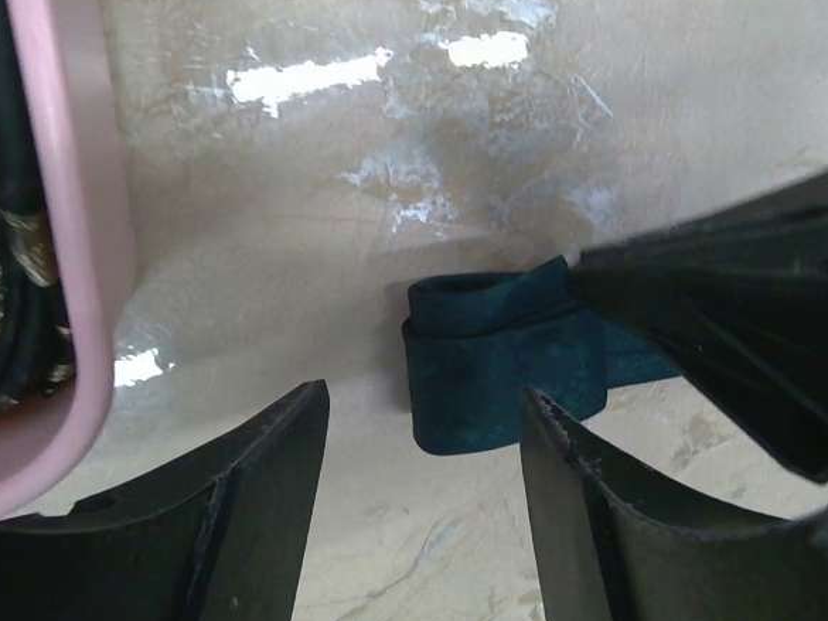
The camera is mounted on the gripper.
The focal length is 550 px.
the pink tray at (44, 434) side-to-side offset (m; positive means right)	-0.07
